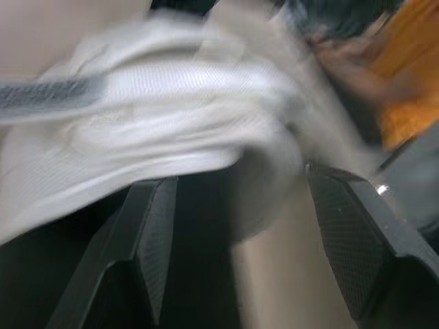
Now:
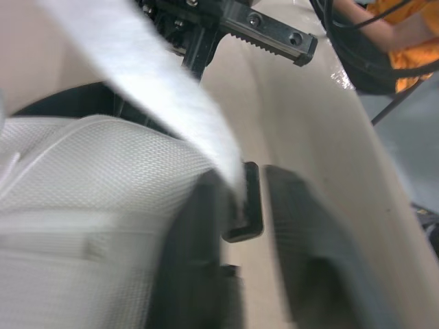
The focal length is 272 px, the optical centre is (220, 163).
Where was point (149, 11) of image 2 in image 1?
out of view
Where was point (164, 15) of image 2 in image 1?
out of view
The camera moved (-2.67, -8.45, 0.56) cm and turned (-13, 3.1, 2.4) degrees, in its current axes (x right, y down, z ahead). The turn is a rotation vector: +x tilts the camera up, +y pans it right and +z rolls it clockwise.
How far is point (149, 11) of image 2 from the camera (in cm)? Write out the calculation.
In image 1: out of view, so can't triangulate
Depth by eye: about 11.2 cm
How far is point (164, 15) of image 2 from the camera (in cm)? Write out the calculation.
In image 1: out of view, so can't triangulate
Depth by eye: about 11.4 cm
